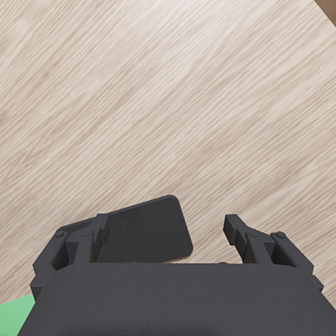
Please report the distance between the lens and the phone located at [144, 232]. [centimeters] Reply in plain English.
The depth of the phone located at [144, 232] is 23.0 cm.
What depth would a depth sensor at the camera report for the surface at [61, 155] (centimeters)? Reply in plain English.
The surface at [61, 155] is at a depth of 22.6 cm.
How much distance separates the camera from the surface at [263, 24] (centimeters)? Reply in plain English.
The distance between the lens and the surface at [263, 24] is 21.3 cm.
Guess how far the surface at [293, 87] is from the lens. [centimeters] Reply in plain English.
The range from the camera to the surface at [293, 87] is 22.1 cm.
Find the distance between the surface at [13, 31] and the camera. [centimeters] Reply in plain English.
The distance from the camera to the surface at [13, 31] is 20.8 cm.
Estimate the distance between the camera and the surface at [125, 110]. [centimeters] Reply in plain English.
From the viewpoint of this photo, the surface at [125, 110] is 22.1 cm away.
